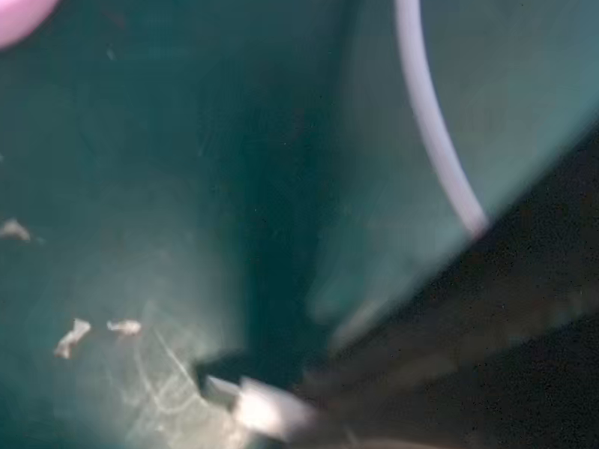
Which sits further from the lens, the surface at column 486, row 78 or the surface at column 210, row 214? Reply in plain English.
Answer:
The surface at column 486, row 78 is the farther one.
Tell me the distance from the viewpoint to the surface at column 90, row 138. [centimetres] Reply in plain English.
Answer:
I'd say 8.7cm.
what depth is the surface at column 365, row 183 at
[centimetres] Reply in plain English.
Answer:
11.6cm from the camera.
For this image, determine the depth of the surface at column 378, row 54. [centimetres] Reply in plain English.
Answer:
The surface at column 378, row 54 sits about 11.4cm away.
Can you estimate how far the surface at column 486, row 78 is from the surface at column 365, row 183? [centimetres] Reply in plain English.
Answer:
Straight line: 3.6cm.
